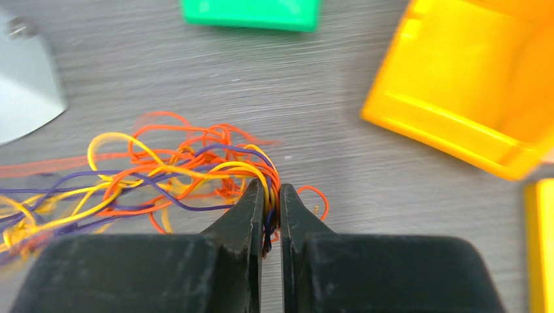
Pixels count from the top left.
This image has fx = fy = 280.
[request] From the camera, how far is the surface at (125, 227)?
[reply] approx. 23.5 cm
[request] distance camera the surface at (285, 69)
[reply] approx. 26.7 cm
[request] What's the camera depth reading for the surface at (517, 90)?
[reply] approx. 23.1 cm
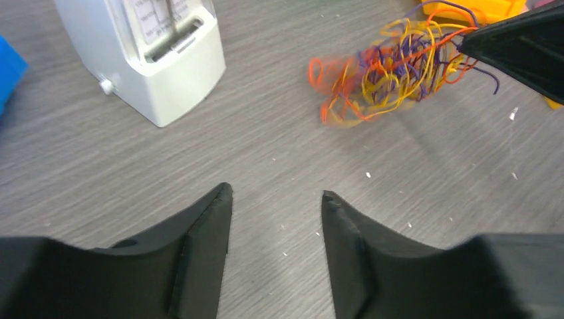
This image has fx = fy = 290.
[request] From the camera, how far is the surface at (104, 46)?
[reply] approx. 20.2 cm
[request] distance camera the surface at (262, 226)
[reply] approx. 24.8 cm
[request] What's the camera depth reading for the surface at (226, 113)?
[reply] approx. 27.7 cm
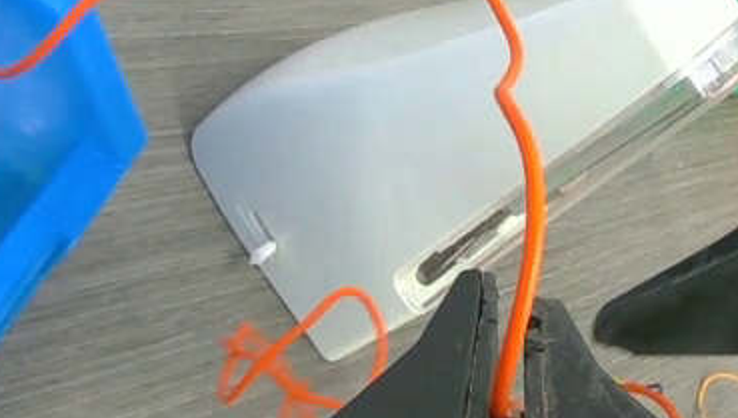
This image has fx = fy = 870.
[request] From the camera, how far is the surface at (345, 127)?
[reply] approx. 27.6 cm
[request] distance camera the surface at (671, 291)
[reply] approx. 20.0 cm
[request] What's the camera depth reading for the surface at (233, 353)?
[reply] approx. 33.3 cm
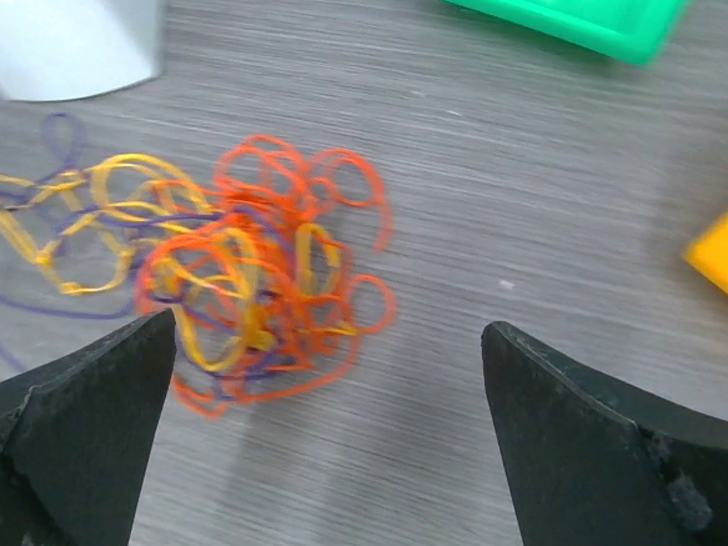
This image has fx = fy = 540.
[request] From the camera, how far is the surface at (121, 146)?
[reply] approx. 28.1 cm
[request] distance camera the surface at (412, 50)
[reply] approx. 28.4 cm
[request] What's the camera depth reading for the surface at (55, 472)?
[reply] approx. 8.6 cm
